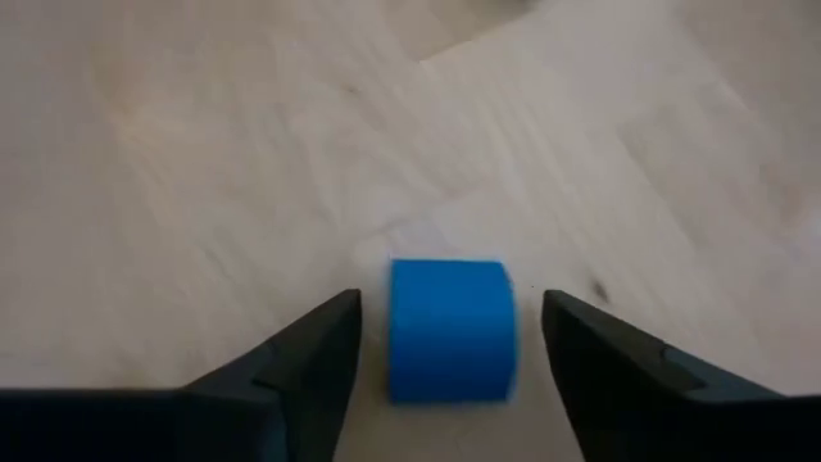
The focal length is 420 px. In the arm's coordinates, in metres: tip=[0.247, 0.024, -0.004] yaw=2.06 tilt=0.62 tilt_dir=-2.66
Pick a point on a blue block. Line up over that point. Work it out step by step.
Blue block: pixel (449, 326)
Where the gripper would land: (452, 303)
Gap right in the picture ≈ -0.002 m
Gap up in the picture ≈ -0.007 m
Picture right, in the arm's axes = (cos(yaw), sin(yaw)) = (cos(2.06), sin(2.06)) = (-0.470, 0.883)
Picture up, in the arm's axes = (-sin(yaw), cos(yaw)) = (-0.883, -0.470)
Move = gap right · picture right + gap up · picture up = -0.002 · (-0.470, 0.883) + (-0.007) · (-0.883, -0.470) = (0.007, 0.002) m
New position = tip + move = (0.247, 0.024) + (0.007, 0.002) = (0.254, 0.026) m
Length of the move = √(0.007² + 0.002²) = 0.007 m
Lined up before the move (within 0.02 m)? 0.007 < 0.02, so yes
